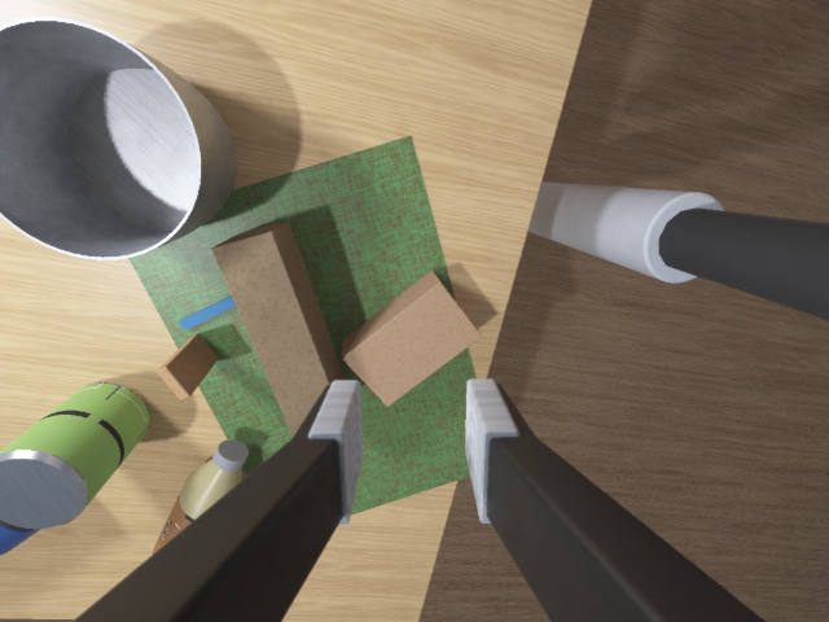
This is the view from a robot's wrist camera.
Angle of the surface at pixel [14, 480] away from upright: 90°
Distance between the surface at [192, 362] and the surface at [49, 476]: 12 cm
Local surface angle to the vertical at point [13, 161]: 1°
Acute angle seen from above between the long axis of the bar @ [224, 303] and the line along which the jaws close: 24°
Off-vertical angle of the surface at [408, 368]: 90°
